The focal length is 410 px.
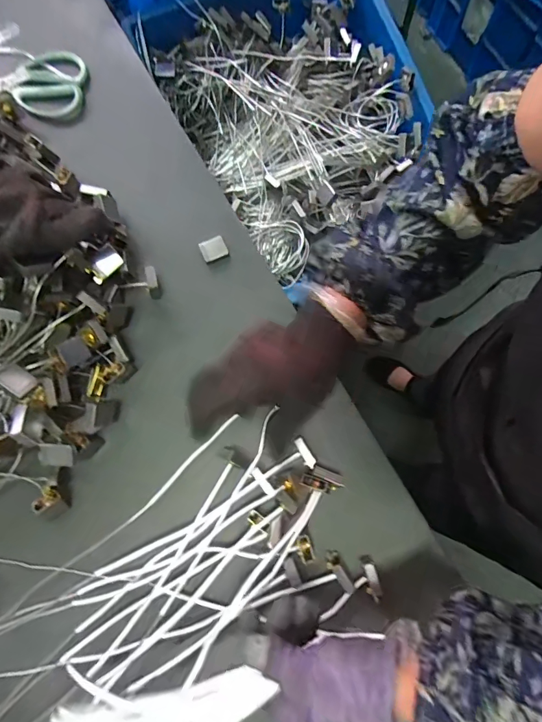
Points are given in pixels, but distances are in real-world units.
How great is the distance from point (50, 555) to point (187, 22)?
0.815 meters

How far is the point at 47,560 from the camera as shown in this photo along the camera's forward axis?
1.488ft

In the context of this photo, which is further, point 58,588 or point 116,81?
point 116,81

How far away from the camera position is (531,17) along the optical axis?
0.977 metres

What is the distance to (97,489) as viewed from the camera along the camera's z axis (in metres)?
0.474

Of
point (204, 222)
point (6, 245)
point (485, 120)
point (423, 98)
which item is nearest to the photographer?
point (485, 120)

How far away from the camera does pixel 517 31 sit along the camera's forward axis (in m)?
1.023

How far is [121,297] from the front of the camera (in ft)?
1.610

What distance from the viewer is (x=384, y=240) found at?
1.113ft

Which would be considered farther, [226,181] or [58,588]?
[226,181]

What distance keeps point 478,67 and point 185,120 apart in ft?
3.075

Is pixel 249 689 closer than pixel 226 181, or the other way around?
pixel 249 689

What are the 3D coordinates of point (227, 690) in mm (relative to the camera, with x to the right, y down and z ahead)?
(-34, 255, 317)

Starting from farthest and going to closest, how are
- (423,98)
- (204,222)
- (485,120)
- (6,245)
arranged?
1. (423,98)
2. (204,222)
3. (6,245)
4. (485,120)

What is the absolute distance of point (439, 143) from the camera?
320mm

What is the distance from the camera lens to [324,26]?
2.107 feet

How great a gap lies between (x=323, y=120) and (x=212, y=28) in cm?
22.4

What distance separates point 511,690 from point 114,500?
0.404 m

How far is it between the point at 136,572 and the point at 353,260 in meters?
0.389

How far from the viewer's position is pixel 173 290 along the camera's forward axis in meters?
0.516

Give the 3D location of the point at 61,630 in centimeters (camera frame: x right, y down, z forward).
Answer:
(-22.2, 28.5, 43.3)

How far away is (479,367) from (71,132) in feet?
1.918

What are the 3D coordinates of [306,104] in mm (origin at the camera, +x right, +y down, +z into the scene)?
(58, -412, 658)
